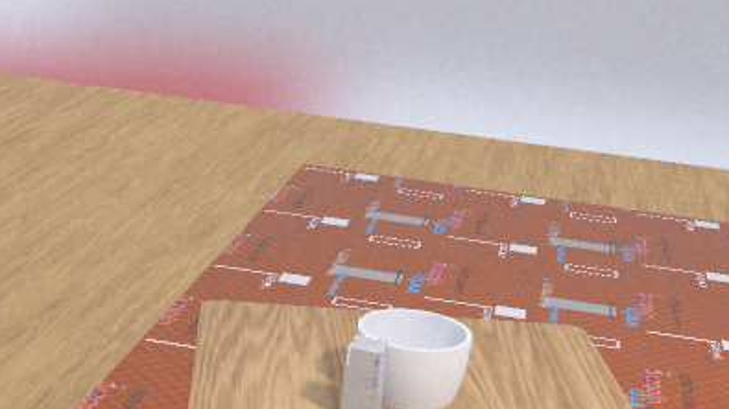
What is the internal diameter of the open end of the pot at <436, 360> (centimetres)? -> roughly 9.7cm
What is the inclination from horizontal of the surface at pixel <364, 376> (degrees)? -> roughly 90°
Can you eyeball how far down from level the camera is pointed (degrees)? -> roughly 16°
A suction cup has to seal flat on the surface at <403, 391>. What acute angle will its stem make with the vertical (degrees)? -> roughly 79°
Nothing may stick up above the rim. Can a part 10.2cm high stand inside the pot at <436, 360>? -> no
